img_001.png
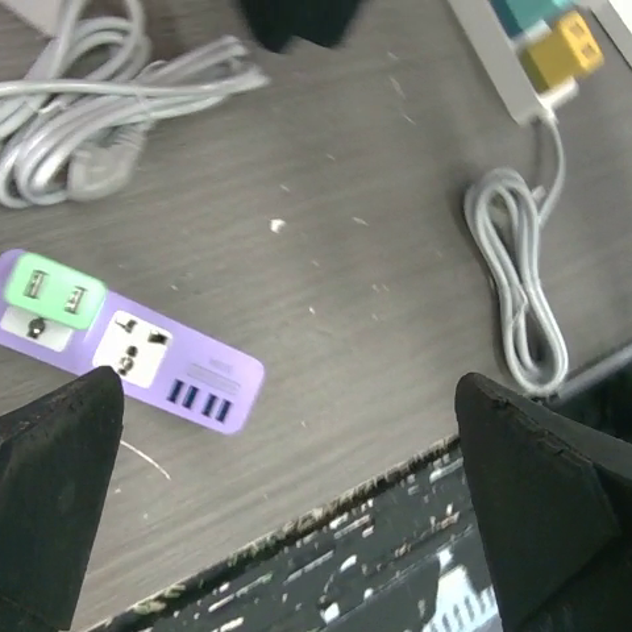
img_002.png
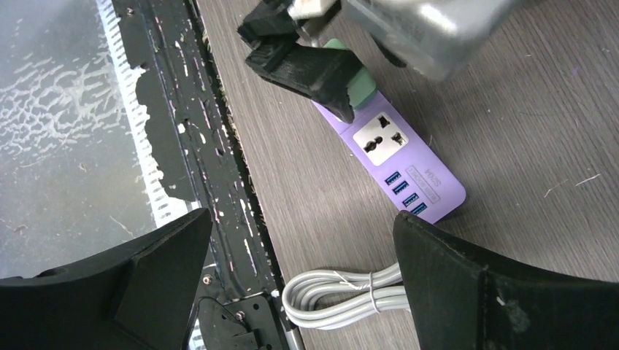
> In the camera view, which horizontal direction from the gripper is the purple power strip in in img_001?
left
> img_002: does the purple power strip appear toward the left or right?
right
